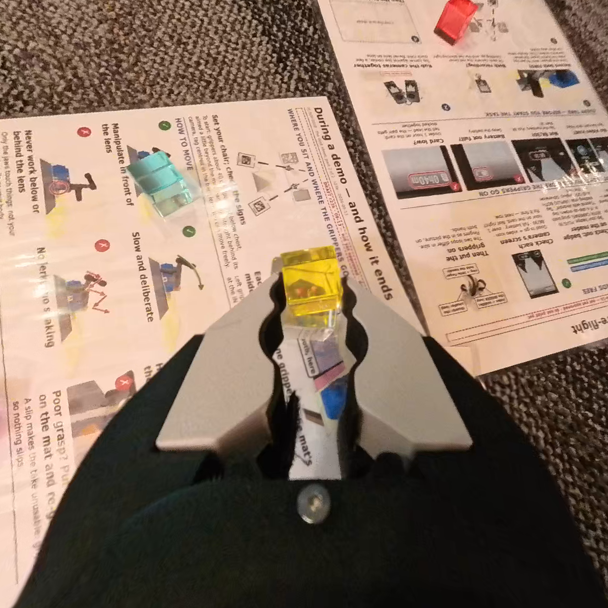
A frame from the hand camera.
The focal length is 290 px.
**Question:** More than 20 centimeters between the camera and point 281,282?
**Answer:** No

**Question:** How far does point 567,230 lie from the point of view of this shot?
**Answer:** 23.6 centimeters

**Question:** For the log: distance between point 592,322 and point 74,208?
**Answer:** 38.5 centimeters

**Question:** Give the range difference of point 399,285 relative to point 87,399.
**Answer:** 3.9 centimeters

**Question:** Which is nearest the camera out of point 74,208 and point 518,466?
**Answer:** Point 518,466

**Question:** Give me the range from the camera to point 592,322.
**Answer:** 21.5 centimeters

**Question:** Measure point 518,466 to point 281,282, straight line.
**Answer:** 9.9 centimeters

